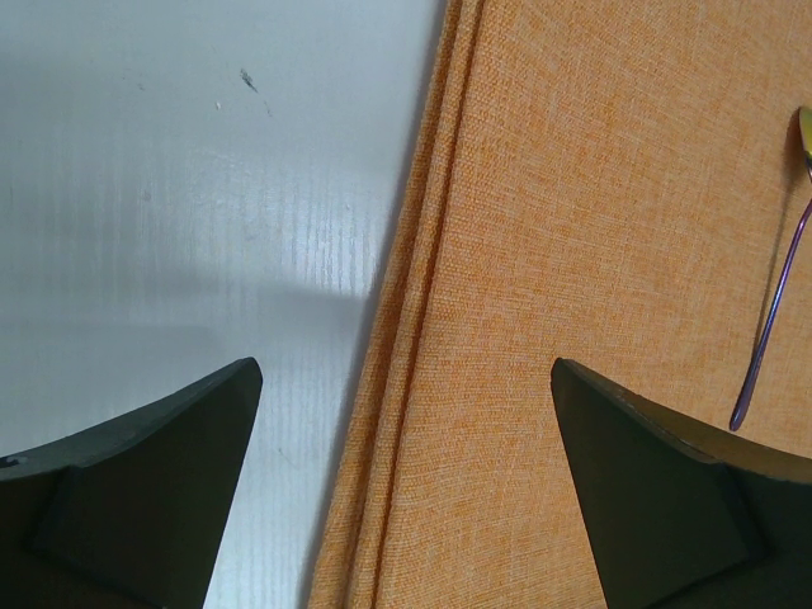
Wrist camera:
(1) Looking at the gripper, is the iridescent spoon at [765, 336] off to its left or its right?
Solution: Right.
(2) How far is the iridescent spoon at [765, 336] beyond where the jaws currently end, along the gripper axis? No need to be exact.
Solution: Around 0.11 m.
